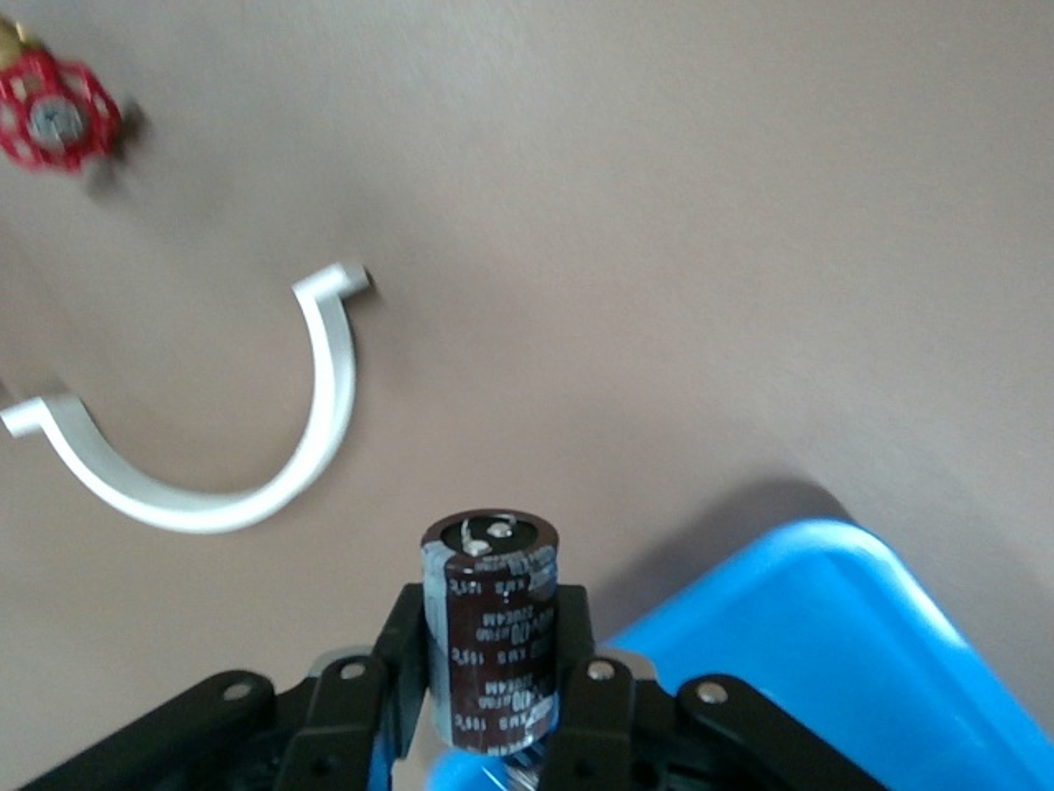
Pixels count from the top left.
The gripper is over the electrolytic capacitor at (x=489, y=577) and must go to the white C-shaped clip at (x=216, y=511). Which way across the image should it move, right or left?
left

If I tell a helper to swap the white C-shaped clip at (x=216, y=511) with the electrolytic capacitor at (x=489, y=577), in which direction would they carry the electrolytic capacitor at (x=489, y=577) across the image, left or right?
left

